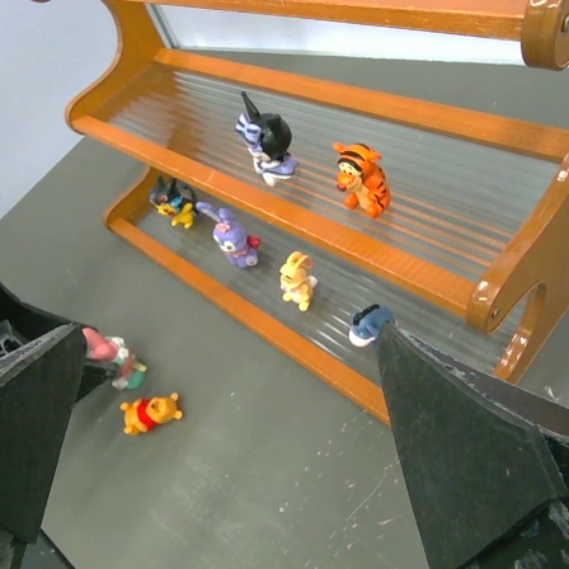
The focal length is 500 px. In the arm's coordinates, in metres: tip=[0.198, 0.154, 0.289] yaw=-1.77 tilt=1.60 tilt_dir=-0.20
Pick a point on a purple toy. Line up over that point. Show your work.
Purple toy: at (230, 233)
Where the gripper would land: (370, 547)
Offset right in the image ≈ -0.080 m
Offset up in the image ≈ 0.267 m
Image right, in the arm's axes = (cos(yaw), sin(yaw)) = (cos(-1.77), sin(-1.77)) = (-0.198, -0.980)
Image up, in the arm's axes = (-sin(yaw), cos(yaw)) = (0.980, -0.198)
Move = offset right · image right + offset up · image up = -0.080 · (-0.198, -0.980) + 0.267 · (0.980, -0.198) = (0.278, 0.026) m
Target = tip + move = (0.198, 0.154) + (0.278, 0.026) = (0.476, 0.180) m
Distance to move = √(0.278² + 0.026²) = 0.279 m
Lined up to begin with (within 0.02 m)? 0.279 ≥ 0.02, so no
